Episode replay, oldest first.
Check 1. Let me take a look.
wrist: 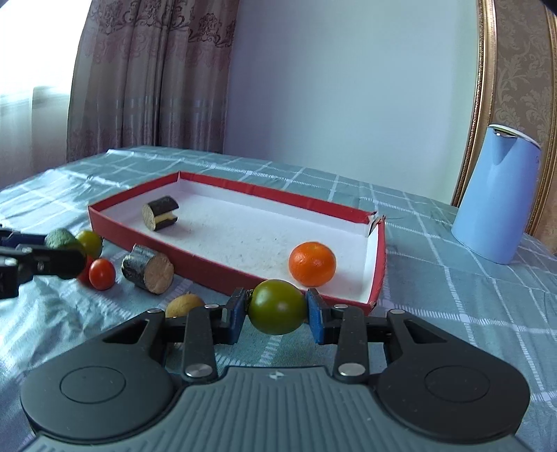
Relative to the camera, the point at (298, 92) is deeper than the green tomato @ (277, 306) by 0.982 m.
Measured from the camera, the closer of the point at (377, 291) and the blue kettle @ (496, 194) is the point at (377, 291).
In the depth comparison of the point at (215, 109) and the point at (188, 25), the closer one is the point at (188, 25).
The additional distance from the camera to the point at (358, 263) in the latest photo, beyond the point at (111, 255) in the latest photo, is 0.043 m.
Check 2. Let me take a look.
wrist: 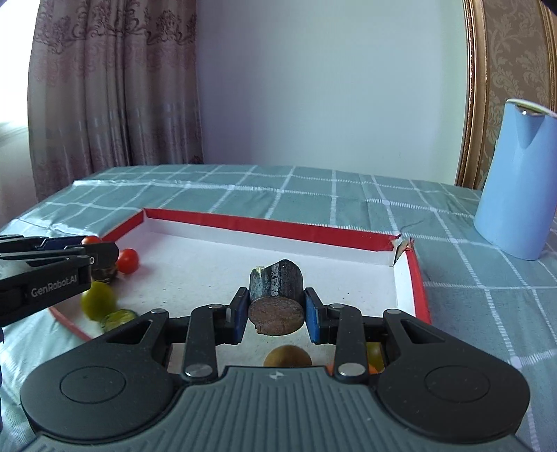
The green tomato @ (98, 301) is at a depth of 0.175 m.
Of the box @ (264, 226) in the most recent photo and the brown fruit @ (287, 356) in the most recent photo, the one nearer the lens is the brown fruit.
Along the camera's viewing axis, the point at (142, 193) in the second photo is 0.453 m out.
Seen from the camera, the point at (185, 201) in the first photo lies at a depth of 0.371 m.
